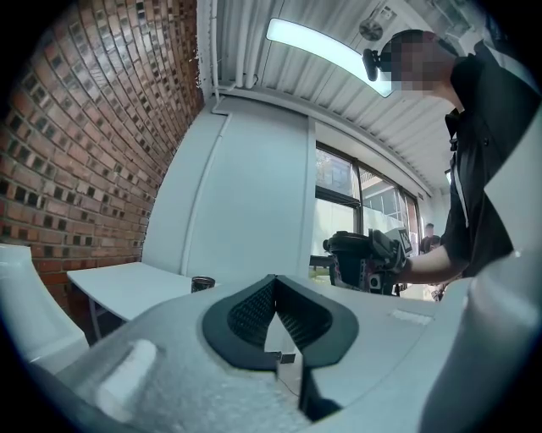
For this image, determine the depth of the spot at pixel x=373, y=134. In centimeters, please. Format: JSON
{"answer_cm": 154.5}

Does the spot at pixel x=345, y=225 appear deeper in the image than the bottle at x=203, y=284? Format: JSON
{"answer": true}

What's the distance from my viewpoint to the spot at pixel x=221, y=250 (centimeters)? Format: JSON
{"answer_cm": 88.9}

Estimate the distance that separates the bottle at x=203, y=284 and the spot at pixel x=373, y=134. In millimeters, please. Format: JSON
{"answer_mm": 2667}

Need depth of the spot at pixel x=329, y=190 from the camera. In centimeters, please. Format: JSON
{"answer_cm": 151.7}

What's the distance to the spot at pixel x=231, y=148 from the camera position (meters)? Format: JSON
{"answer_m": 1.082}

